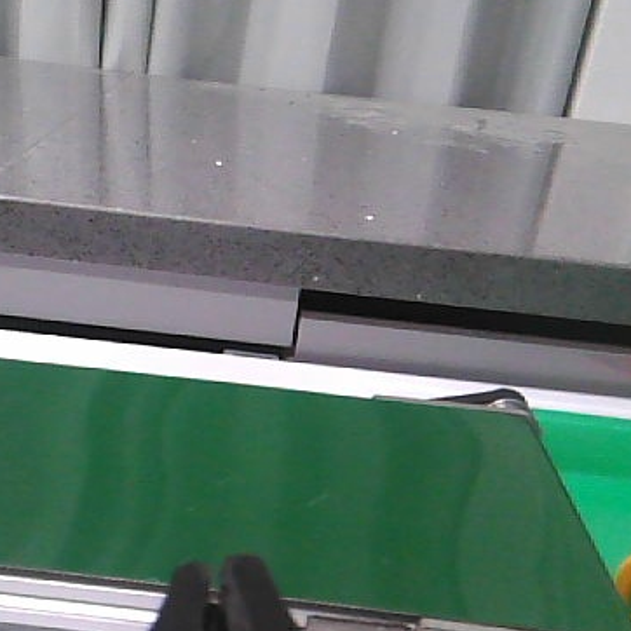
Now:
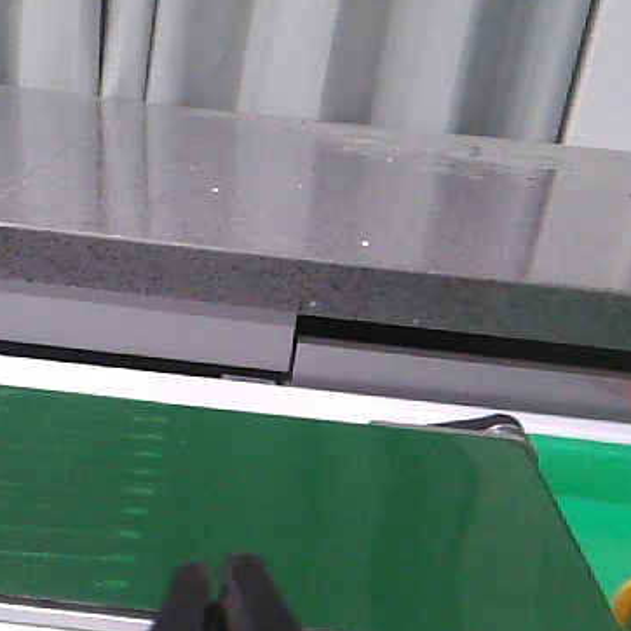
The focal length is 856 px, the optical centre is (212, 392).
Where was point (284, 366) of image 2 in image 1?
[287, 341]
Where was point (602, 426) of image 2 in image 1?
[605, 401]
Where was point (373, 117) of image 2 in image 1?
[378, 90]
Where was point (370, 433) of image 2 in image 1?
[373, 407]
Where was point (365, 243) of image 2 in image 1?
[368, 216]
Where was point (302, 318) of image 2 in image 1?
[305, 292]
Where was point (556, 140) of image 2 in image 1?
[563, 113]
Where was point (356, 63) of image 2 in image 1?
[361, 34]
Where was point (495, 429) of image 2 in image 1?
[499, 404]
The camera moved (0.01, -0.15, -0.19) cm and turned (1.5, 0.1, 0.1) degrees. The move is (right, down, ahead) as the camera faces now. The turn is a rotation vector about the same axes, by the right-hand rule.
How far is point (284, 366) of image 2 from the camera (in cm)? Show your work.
Same point in image 1: (287, 341)
Lens distortion: small
With the camera's turn undone = (287, 341) rotated by (-1.5, -0.1, -0.1) degrees = (285, 363)
Disparity in y = 363 - 366 = -3 px, too small to triangulate
Estimated depth ≈ 60.9 cm
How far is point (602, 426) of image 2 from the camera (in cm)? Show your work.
Same point in image 1: (605, 401)
Lens distortion: small
With the camera's turn undone = (605, 401) rotated by (-1.5, -0.1, -0.1) degrees = (603, 423)
Disparity in y = 423 - 426 = -3 px, too small to triangulate
Estimated depth ≈ 59.5 cm
